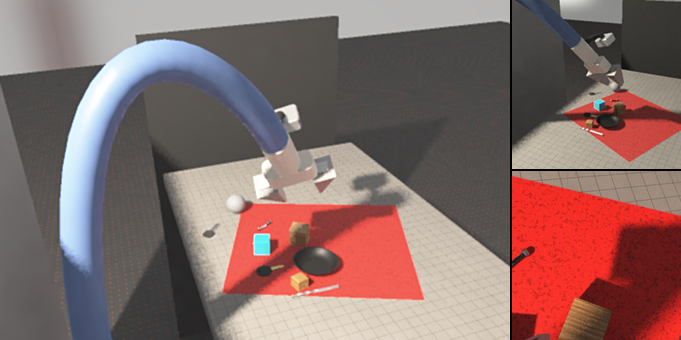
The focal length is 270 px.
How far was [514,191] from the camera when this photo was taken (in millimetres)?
281

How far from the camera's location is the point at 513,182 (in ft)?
0.934

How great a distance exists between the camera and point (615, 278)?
26.1cm

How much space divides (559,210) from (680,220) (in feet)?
0.443

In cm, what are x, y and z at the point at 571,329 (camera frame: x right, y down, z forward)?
(-1.8, 5.6, 20.6)

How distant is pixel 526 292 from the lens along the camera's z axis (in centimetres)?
24.4

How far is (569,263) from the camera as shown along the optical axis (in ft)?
0.854

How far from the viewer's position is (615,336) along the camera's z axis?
240mm

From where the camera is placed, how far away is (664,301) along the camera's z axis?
260 millimetres

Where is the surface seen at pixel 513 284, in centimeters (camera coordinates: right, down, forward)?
(-7.1, 2.6, 24.5)

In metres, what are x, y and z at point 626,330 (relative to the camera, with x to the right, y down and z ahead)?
(0.027, 0.069, 0.243)

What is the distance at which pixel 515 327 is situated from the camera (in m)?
0.232

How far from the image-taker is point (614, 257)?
27.0 cm
